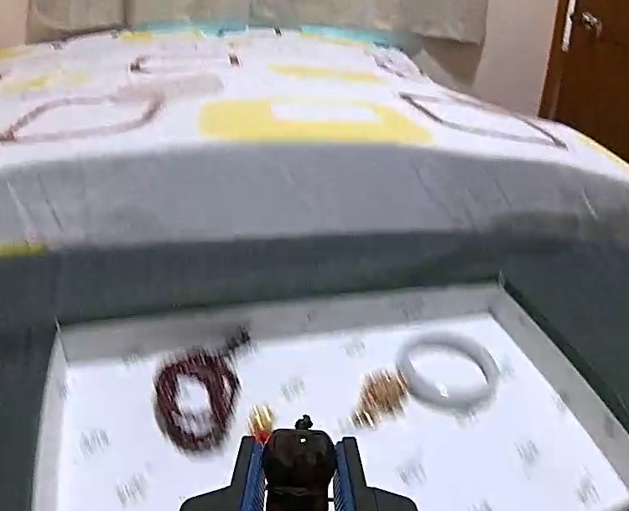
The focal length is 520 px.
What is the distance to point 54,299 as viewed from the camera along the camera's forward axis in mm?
390

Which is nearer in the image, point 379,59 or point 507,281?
point 507,281

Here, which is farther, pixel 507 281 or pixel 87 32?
pixel 87 32

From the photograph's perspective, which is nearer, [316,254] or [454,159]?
[316,254]

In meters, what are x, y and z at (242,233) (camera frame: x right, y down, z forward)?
(-0.071, -0.022, 0.513)

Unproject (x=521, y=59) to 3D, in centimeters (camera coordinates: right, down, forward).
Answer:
(86.7, -85.0, 196.6)

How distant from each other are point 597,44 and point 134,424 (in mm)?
2386

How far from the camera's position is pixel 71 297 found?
395 mm

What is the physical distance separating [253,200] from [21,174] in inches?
9.62

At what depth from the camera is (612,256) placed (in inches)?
22.08

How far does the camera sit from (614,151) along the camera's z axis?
2.234 metres

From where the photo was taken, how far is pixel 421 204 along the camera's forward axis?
0.540 meters

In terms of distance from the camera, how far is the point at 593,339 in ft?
1.277

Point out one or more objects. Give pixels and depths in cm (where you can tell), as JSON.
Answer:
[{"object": "white bangle", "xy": [447, 365]}, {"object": "bed", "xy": [174, 147], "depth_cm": 49.5}, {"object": "white-lined tray", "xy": [594, 407], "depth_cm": 28.5}, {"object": "dark bead pendant", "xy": [298, 482], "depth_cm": 10.6}, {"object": "dark bead bracelet", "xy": [195, 394]}]

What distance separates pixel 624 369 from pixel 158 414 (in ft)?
1.143

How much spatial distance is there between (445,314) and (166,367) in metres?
0.206

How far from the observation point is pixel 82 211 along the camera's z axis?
1.580 feet

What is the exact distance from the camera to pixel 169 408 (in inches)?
10.87
